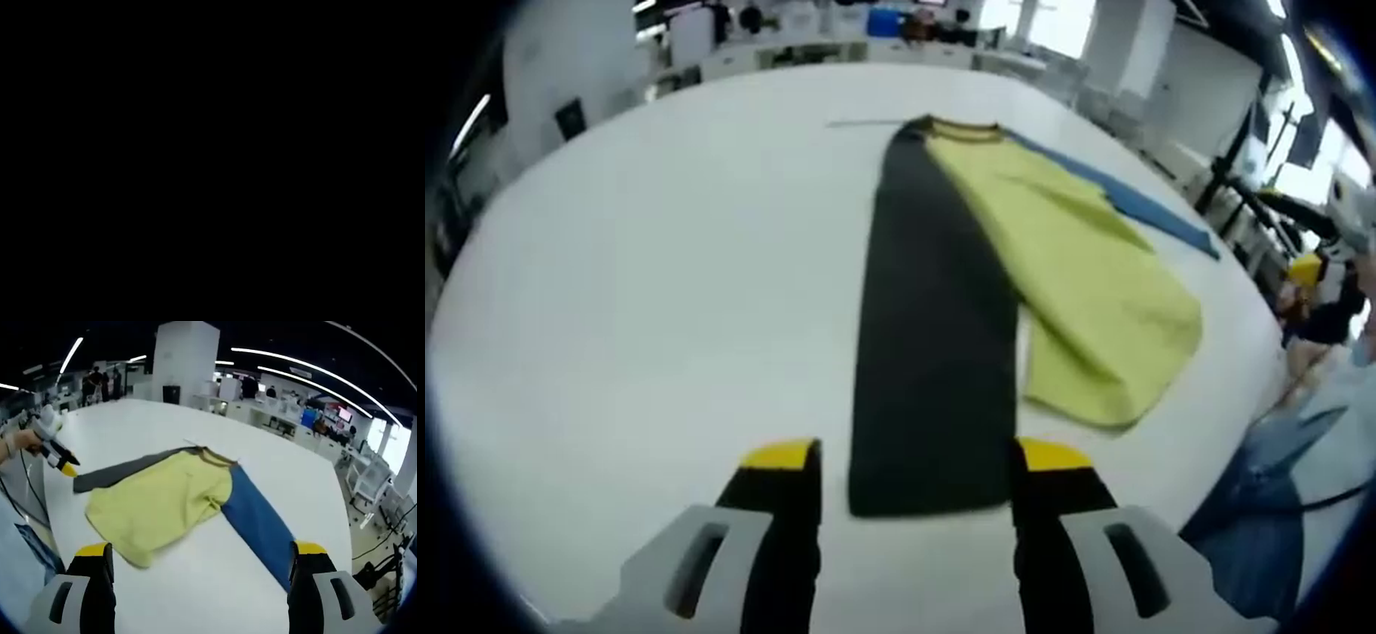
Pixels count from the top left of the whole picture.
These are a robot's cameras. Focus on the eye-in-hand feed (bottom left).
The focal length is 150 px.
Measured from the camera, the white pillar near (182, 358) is 2.3 meters away.
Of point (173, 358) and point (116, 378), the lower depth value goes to point (173, 358).
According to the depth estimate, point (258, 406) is 2.3 meters from the camera.
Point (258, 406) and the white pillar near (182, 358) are 1.8 meters apart.
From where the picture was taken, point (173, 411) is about 1.1 meters away.
